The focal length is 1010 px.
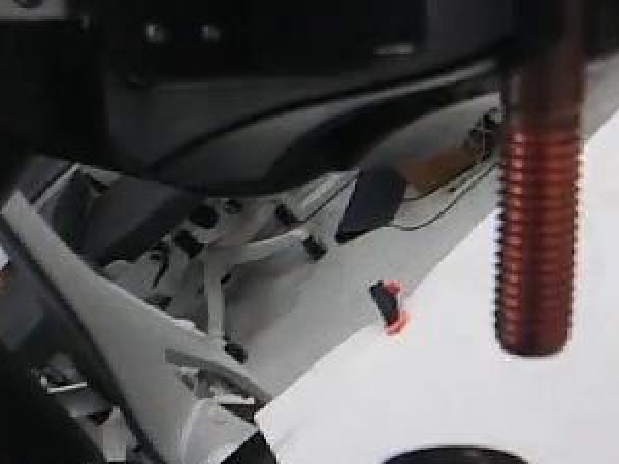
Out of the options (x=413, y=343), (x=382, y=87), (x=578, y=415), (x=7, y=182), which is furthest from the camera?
(x=413, y=343)

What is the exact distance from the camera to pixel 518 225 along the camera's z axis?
0.125 metres

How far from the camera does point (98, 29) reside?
0.167 meters

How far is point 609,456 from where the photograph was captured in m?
0.455

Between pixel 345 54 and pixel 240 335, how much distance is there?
253.7 centimetres

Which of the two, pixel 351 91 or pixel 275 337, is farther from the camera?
pixel 275 337

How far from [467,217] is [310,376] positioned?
5.363 feet

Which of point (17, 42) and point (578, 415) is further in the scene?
point (578, 415)

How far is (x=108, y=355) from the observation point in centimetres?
103.4

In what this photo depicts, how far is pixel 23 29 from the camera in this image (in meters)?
0.173

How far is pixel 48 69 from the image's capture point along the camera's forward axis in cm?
17.4

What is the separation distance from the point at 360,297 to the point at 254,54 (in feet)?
7.279

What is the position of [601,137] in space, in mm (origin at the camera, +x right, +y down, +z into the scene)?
(199, -66, 678)

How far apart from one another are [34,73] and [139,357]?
913 mm

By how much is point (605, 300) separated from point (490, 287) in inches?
4.00

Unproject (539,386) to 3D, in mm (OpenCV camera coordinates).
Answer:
(122, 83, 528)

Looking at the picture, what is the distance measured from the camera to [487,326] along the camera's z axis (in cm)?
60.2

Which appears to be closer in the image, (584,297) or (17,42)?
(17,42)

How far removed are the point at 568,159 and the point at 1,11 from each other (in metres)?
0.097

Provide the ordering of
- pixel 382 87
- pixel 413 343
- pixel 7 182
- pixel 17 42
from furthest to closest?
pixel 413 343, pixel 7 182, pixel 17 42, pixel 382 87

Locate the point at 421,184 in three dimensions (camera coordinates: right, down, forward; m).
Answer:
(0.276, -0.118, 2.484)

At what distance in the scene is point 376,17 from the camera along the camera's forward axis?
0.460ft

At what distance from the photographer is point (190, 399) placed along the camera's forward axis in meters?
1.084
